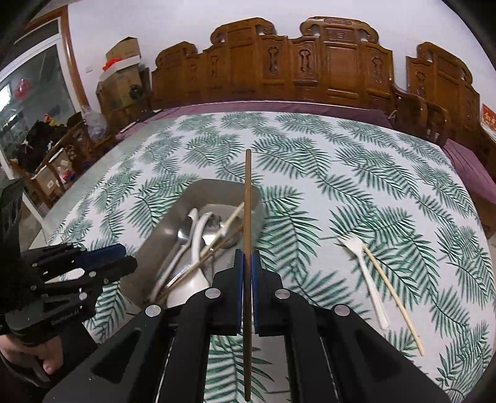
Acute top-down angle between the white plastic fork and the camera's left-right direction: 76°
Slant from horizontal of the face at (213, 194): 87°
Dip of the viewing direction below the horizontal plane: 43°
